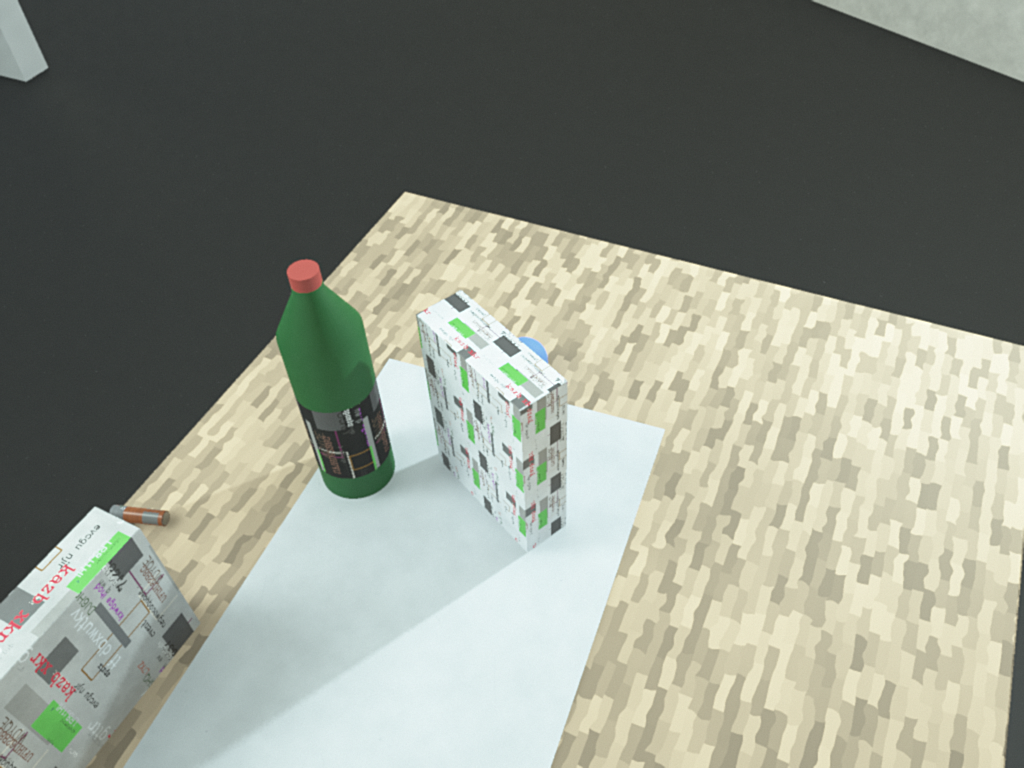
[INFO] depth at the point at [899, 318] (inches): 46.9
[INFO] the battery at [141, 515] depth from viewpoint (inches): 39.4
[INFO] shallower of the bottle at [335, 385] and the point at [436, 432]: bottle at [335, 385]
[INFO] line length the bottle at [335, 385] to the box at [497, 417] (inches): 6.8
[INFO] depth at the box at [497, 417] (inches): 33.0
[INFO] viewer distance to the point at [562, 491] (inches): 36.7
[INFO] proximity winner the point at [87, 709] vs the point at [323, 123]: point at [87, 709]
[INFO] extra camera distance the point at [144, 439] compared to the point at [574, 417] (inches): 40.3
